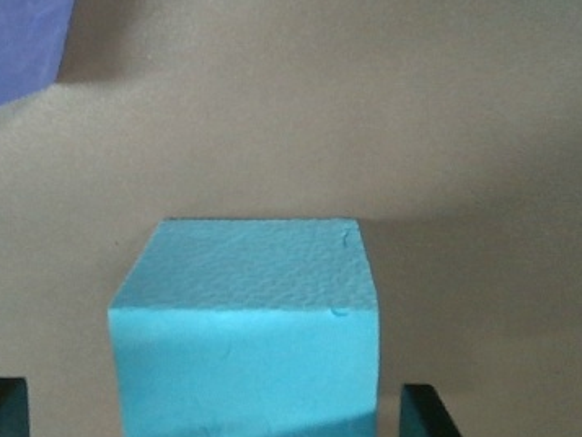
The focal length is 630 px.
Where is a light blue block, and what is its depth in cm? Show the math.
Location: (243, 323)
Endpoints: (119, 381), (375, 381)
Span in pixels = 375 - 119 = 256 px
Real span ~ 5.6 cm
Distance = focal length * real span / span in pixels = 630 * 5.6 / 256 = 13.8 cm
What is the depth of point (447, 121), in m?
0.178
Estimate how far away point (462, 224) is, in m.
0.186
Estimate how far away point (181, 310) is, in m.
0.135
